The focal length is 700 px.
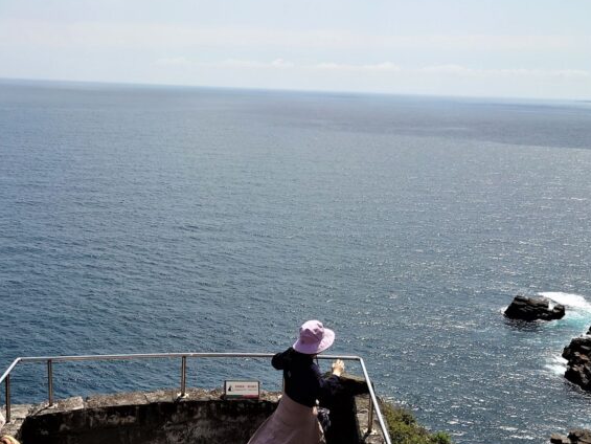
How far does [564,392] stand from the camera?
38.3 m

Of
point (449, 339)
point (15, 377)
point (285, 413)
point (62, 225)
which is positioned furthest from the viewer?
point (62, 225)

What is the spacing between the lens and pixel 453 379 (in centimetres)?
3854

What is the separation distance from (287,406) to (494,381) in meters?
33.8

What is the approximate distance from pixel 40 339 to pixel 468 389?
23341 millimetres

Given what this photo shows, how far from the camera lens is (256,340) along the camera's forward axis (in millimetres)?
40908

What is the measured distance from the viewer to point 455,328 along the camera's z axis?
4514cm

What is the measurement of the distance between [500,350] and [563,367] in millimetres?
3368

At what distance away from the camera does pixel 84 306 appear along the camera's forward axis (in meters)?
43.4

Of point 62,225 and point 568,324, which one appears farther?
point 62,225

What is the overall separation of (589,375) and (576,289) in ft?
50.1

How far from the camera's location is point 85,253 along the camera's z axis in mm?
53521

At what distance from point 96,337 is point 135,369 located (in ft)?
9.31

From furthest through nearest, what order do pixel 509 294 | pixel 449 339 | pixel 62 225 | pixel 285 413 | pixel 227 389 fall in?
1. pixel 62 225
2. pixel 509 294
3. pixel 449 339
4. pixel 227 389
5. pixel 285 413

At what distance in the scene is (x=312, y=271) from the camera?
53.1 metres

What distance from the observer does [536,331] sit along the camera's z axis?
45.2 meters

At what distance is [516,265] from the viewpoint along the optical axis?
58.0m

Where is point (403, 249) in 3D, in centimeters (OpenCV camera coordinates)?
(900, 233, 6048)

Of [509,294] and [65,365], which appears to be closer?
[65,365]

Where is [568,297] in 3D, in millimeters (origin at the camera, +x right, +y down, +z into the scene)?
(18994, 5290, 51253)

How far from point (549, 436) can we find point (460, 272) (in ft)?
74.2

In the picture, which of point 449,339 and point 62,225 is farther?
point 62,225

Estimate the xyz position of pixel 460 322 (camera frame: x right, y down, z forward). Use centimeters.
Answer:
(1046, 637, 4615)
